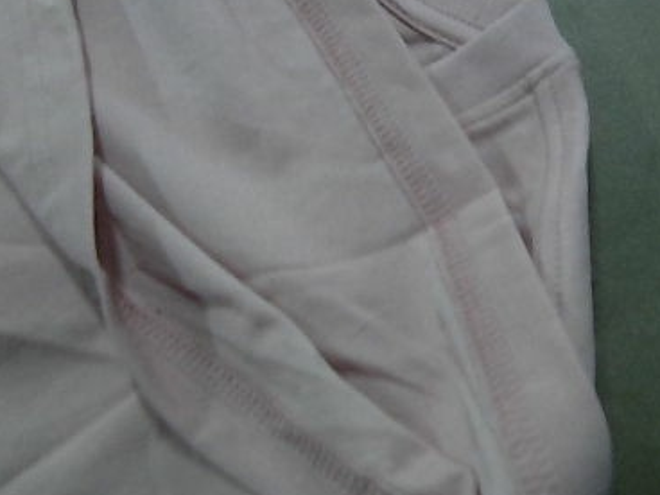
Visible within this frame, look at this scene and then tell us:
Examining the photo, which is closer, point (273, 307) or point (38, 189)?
point (273, 307)

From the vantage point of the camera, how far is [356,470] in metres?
0.190

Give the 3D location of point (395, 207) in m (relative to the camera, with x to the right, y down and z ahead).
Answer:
(0.016, -0.010, 0.207)

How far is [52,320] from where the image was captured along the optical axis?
0.222m

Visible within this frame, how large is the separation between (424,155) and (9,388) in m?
0.119

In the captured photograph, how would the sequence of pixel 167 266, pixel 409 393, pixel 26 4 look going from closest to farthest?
pixel 409 393
pixel 167 266
pixel 26 4

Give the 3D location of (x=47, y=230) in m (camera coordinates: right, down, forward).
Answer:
(-0.073, -0.005, 0.227)

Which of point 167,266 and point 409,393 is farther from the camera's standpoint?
point 167,266

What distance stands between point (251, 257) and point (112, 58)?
0.239 ft

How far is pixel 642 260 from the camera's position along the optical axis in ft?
0.625

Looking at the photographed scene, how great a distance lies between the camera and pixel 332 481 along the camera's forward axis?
193 mm

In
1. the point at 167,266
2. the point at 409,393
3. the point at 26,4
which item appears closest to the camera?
the point at 409,393

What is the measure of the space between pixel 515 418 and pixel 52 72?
15.5 cm

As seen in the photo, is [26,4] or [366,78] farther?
[26,4]

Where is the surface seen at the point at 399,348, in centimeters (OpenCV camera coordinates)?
(1.6, 2.4, 19.6)

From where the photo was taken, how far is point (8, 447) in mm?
217

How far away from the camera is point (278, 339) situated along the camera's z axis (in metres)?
0.202

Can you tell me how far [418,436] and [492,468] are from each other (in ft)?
0.064

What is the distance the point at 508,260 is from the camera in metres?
0.194

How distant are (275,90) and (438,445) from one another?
101 mm

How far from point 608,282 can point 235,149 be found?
0.331 ft

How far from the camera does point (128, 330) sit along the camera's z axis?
21.7cm

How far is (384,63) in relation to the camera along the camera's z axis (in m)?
0.215
